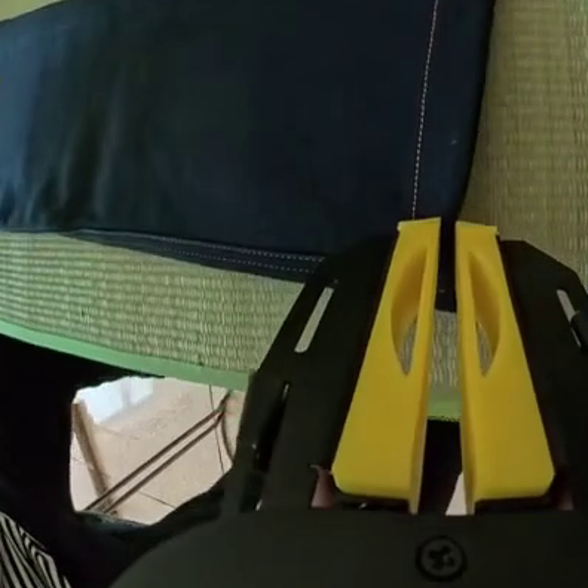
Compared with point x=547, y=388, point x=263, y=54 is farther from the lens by 12.8 cm.
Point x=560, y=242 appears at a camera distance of 15.5 cm.
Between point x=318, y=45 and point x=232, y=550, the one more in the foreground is point x=232, y=550.
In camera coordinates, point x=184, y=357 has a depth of 24.9 cm.
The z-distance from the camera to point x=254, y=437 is 7.5 cm.
